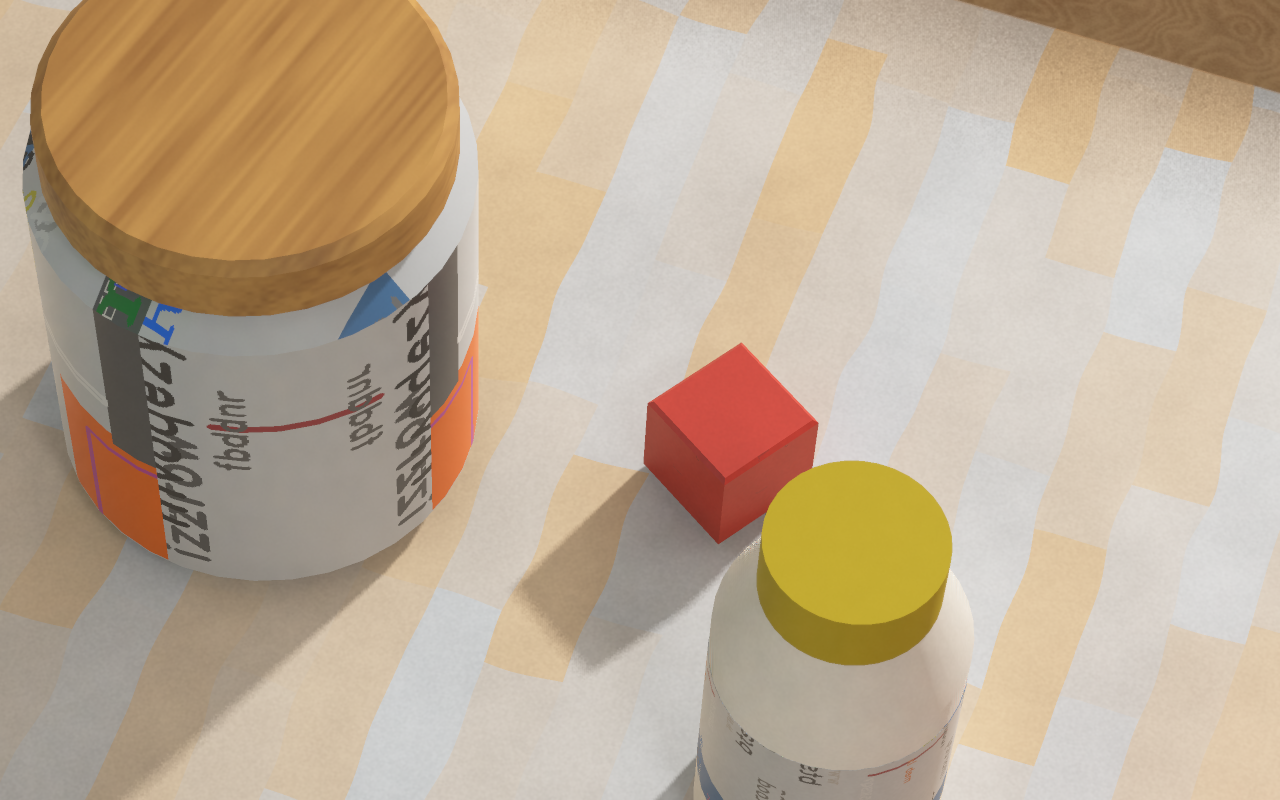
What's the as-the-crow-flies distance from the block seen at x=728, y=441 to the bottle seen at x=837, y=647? Approximately 96 mm.
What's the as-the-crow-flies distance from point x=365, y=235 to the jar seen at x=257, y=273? Approximately 19 mm.
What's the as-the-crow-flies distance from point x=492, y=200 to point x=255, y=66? Approximately 115 mm.
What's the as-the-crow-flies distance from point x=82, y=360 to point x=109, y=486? Approximately 38 mm.
